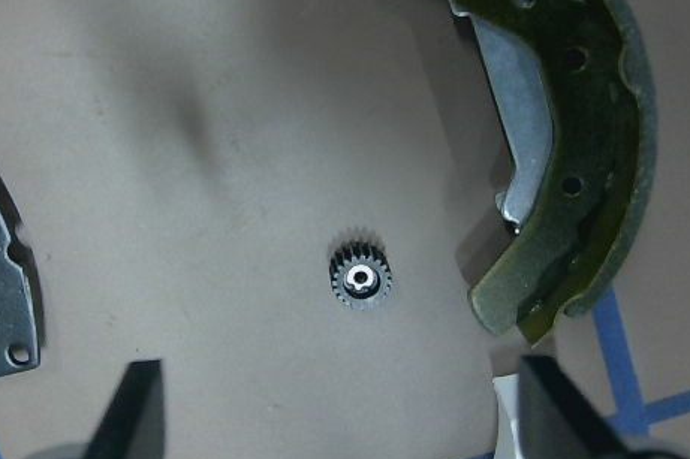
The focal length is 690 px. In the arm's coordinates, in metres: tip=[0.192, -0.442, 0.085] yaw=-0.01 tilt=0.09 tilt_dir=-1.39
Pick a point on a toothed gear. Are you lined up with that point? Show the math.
Toothed gear: pixel (361, 280)
Going straight down, the gripper lands at: (315, 243)
Offset right in the picture ≈ 0.017 m
Offset up in the picture ≈ -0.014 m
Picture right, in the arm's axes = (cos(yaw), sin(yaw)) = (cos(-0.01), sin(-0.01)) = (1.000, -0.010)
Picture up, in the arm's axes = (-sin(yaw), cos(yaw)) = (0.010, 1.000)
Move = offset right × picture right + offset up × picture up = 0.017 × (1.000, -0.010) + (-0.014) × (0.010, 1.000) = (0.017, -0.014) m
Goal = tip + move = (0.192, -0.442) + (0.017, -0.014) = (0.209, -0.456) m
Length of the move = √(0.017² + (-0.014)²) = 0.022 m
Lined up (within 0.02 m)? 0.022 ≥ 0.02, so no
